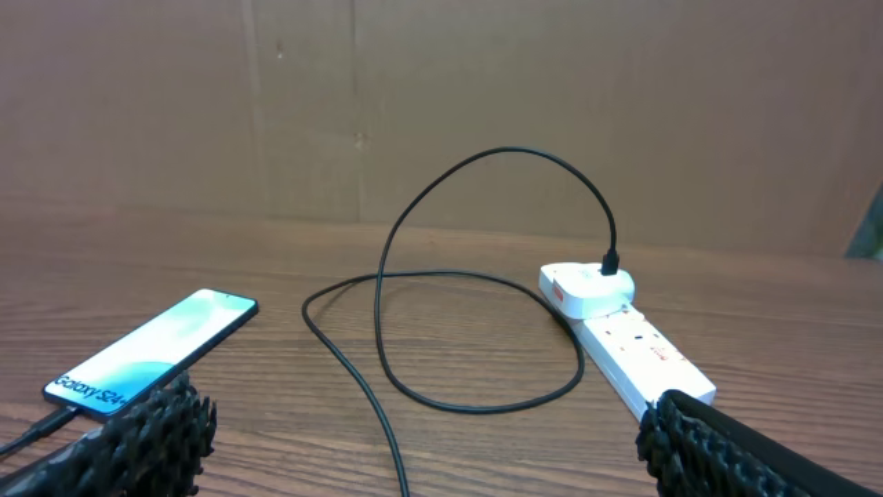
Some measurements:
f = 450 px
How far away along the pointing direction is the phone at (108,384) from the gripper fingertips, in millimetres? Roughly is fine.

189

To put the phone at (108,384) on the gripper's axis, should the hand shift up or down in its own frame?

down

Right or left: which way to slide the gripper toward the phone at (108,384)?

left

